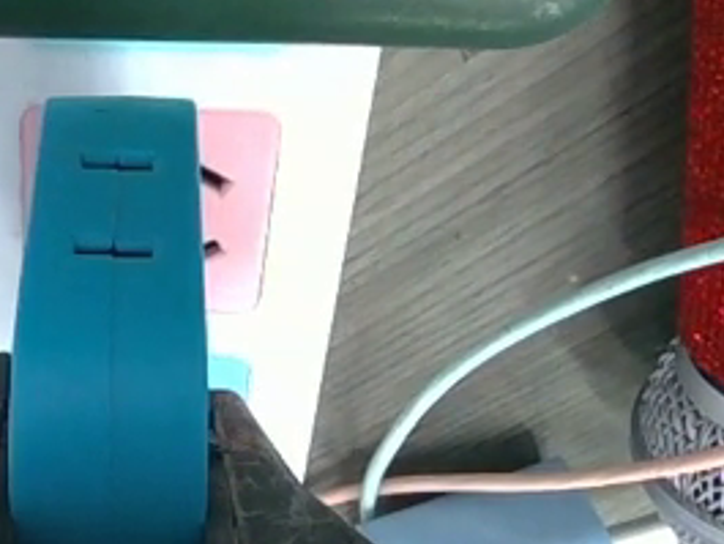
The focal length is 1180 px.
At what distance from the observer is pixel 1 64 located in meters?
0.14

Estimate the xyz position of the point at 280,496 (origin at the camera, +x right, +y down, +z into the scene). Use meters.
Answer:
(-0.007, 0.019, 0.099)

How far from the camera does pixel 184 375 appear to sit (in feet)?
0.32

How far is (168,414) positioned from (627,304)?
0.14m

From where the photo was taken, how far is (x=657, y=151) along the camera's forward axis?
0.20m

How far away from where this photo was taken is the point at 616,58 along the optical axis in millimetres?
192

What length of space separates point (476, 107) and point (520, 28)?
10.9 centimetres

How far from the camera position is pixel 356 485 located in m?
0.24

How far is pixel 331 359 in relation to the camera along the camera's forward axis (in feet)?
0.73

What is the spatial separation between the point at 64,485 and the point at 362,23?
0.144ft

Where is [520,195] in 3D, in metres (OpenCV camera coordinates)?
(0.025, -0.013, 0.205)

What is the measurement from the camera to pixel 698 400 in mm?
200

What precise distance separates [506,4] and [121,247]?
42 mm

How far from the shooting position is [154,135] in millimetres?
117

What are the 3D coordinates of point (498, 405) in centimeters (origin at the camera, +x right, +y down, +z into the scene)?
(2.5, 2.6, 23.6)

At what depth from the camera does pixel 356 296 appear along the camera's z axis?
213 millimetres
